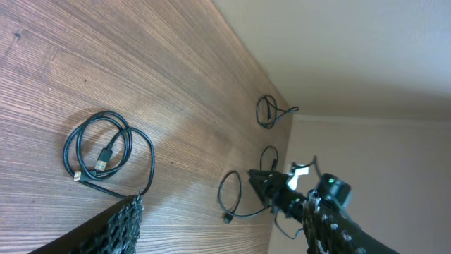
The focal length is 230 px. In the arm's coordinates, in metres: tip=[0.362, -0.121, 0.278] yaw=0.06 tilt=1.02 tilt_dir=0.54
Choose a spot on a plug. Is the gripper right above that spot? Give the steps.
Plug: at (103, 158)
Going straight down, the gripper lands at: (16, 146)
Gap right in the image ≈ 0.090 m
Gap up in the image ≈ -0.023 m
Image right, in the arm's axes = (cos(yaw), sin(yaw)) = (cos(0.06), sin(0.06)) = (0.998, 0.060)
Image up, in the arm's axes = (-sin(yaw), cos(yaw)) = (-0.060, 0.998)
Move = gap right × image right + gap up × image up = 0.090 × (0.998, 0.060) + (-0.023) × (-0.060, 0.998) = (0.091, -0.018) m
New position = tip + move = (0.362, -0.121) + (0.091, -0.018) = (0.453, -0.139) m
Distance to move = √(0.091² + (-0.018)²) = 0.093 m
Lined up (within 0.02 m)? 0.093 ≥ 0.02, so no
